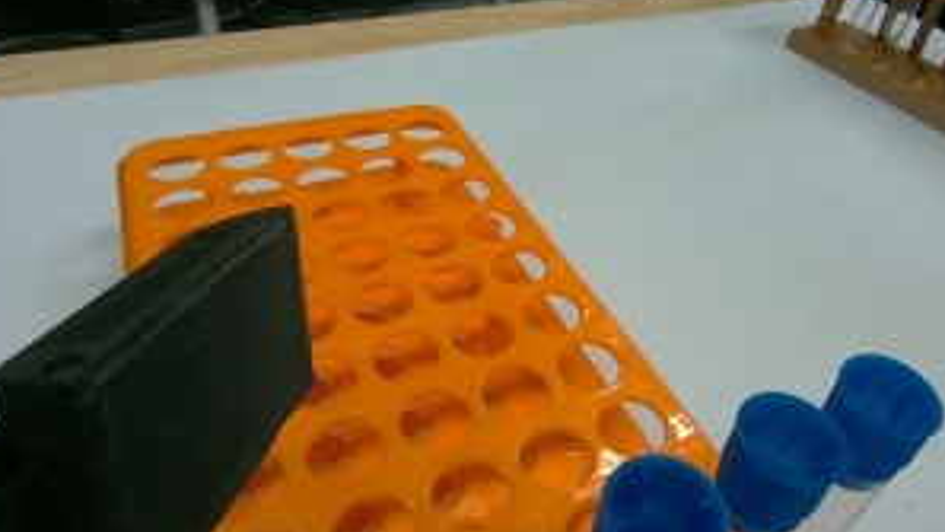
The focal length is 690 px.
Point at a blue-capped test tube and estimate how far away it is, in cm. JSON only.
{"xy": [886, 409], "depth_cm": 11.2}
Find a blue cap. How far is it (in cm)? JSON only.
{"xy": [660, 527], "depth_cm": 8.8}
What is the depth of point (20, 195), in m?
0.29
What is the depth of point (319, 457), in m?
0.17
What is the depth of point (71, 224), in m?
0.28
